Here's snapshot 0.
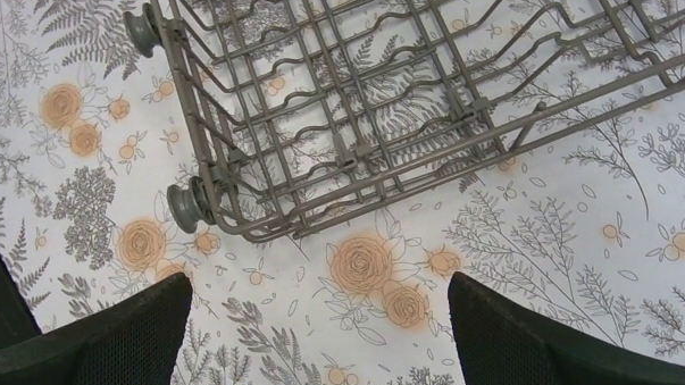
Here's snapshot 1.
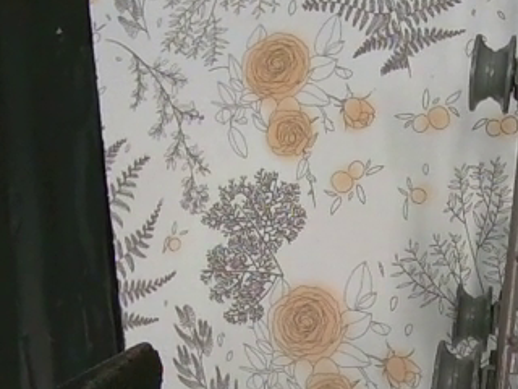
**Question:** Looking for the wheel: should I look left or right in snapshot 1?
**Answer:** right

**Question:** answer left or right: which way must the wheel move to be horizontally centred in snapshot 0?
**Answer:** right

